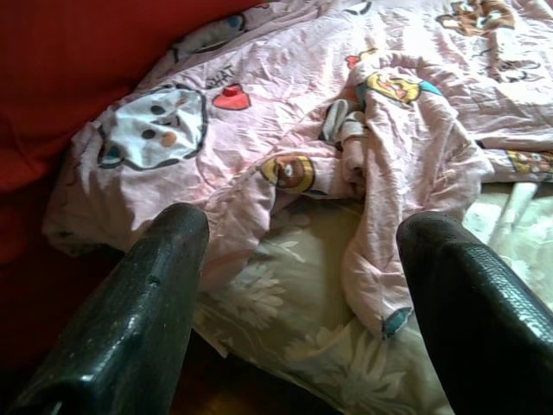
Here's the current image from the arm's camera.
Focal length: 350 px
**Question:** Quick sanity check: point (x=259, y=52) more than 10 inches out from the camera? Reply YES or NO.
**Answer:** YES

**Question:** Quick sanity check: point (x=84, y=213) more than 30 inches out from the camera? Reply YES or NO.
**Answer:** NO

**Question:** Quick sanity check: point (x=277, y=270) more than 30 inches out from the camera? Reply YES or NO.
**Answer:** NO

